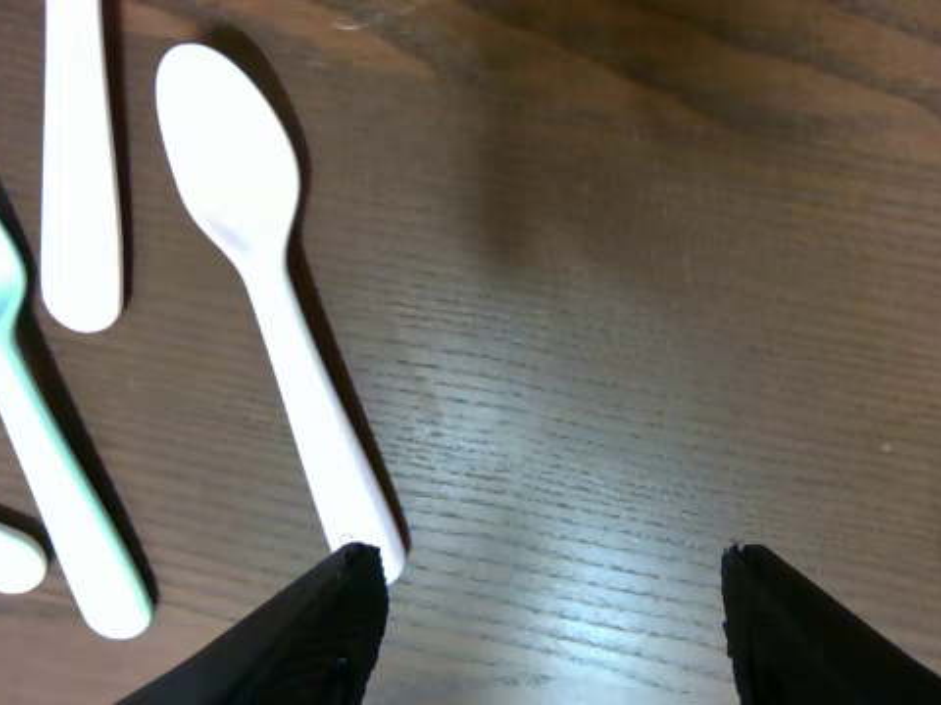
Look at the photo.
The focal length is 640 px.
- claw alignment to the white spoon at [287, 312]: 2.8 in to the left and 0.2 in up
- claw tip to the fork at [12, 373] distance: 7.0 in
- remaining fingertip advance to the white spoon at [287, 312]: 3.7 in
